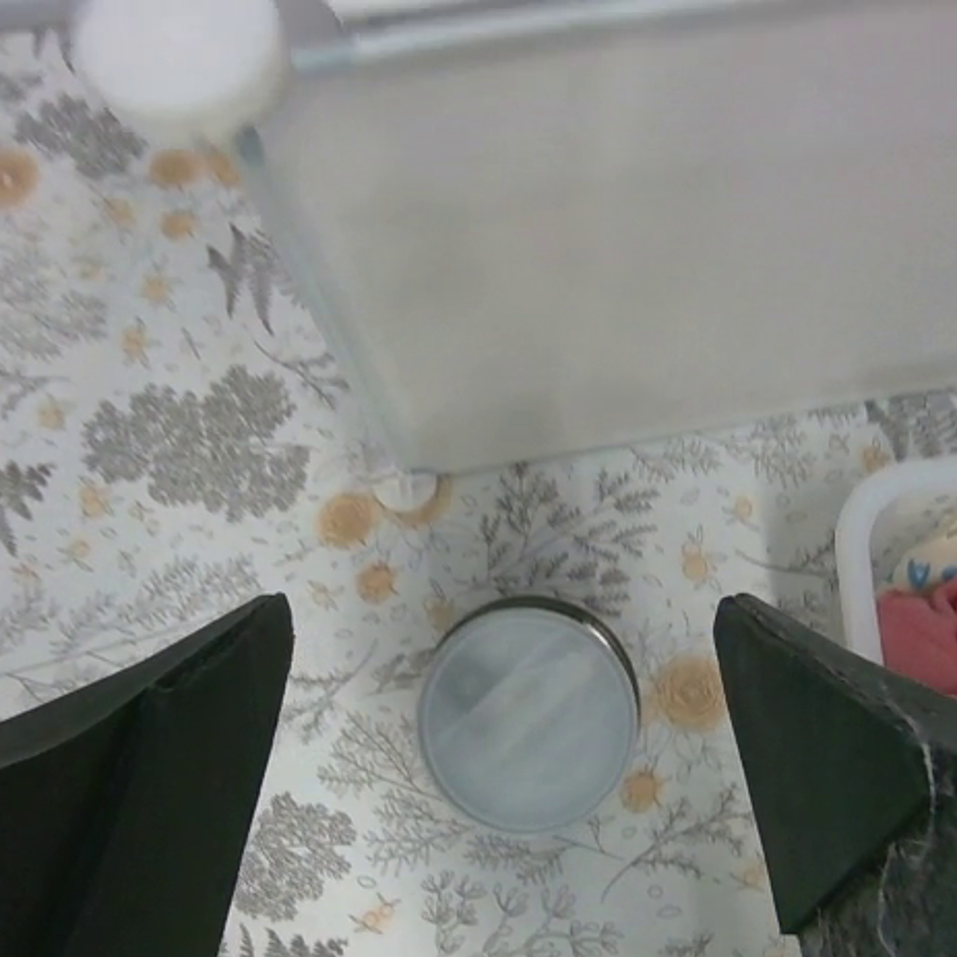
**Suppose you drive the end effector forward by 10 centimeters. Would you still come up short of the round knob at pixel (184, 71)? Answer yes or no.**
no

